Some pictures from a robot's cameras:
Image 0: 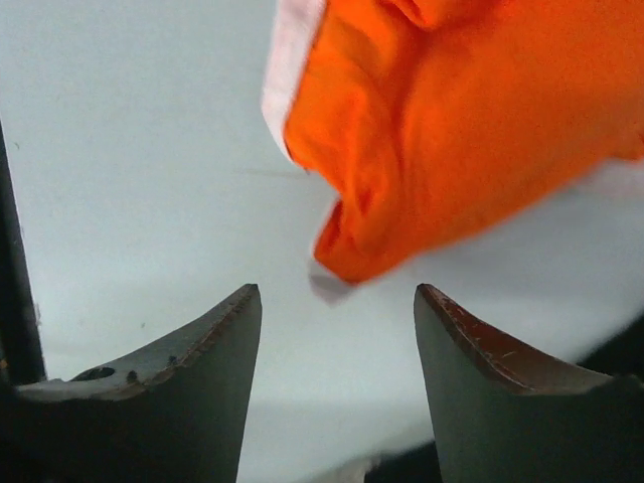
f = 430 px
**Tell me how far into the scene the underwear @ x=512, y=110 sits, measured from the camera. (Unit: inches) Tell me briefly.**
Maybe 5.5 in.

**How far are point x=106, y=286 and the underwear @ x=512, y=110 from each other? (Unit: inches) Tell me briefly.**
About 7.3 in apart.

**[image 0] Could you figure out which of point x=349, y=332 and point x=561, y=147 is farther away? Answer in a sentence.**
Point x=349, y=332 is further.

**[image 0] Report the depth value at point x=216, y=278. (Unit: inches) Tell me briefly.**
About 7.9 in from the camera.

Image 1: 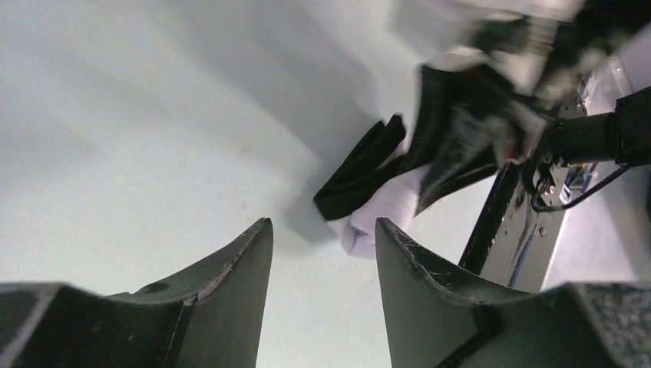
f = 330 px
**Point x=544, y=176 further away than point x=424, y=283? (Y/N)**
Y.

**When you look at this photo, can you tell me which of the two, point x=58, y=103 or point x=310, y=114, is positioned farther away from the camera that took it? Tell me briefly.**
Point x=310, y=114.

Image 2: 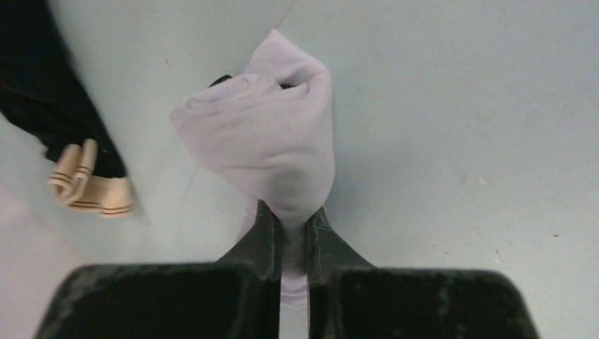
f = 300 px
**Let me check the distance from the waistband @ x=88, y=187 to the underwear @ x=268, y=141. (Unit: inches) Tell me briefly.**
About 8.7 in.

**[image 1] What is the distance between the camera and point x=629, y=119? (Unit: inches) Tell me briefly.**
Close to 14.5 in.

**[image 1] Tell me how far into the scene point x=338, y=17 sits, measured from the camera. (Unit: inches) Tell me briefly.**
Looks like 11.0 in.

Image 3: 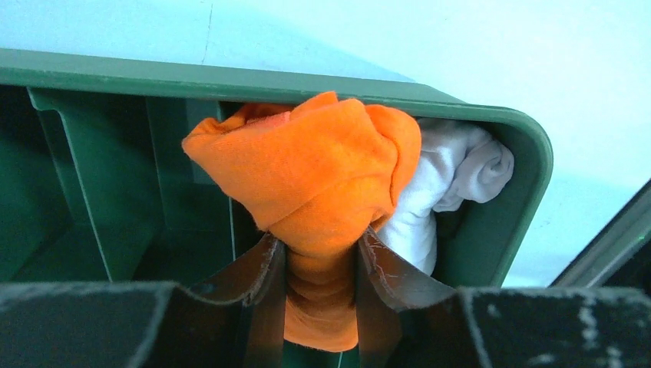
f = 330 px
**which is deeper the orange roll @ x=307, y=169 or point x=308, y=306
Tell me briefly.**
point x=308, y=306

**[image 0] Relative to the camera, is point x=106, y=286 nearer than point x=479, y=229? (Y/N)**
N.

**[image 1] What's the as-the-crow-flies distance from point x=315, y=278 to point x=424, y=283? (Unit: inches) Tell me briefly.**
Estimated: 7.4 in.

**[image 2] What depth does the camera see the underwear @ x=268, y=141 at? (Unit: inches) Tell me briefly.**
Looks like 4.3 in.

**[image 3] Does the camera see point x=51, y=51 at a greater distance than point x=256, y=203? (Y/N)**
Y.

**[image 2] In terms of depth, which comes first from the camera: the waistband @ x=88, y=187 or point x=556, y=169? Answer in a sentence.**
Point x=556, y=169 is closer.

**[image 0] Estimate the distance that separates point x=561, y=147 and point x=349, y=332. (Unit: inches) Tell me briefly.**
Around 4.8 in, point to point.

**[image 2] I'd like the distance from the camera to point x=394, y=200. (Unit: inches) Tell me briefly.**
Roughly 5.5 in.

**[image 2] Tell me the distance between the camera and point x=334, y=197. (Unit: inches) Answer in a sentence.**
That's 6.1 in.

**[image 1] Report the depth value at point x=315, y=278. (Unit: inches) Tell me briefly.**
About 10.0 in from the camera.

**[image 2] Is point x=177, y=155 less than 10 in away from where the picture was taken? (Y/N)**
Y.

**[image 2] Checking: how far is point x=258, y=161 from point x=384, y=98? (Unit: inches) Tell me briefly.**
Approximately 2.1 in.

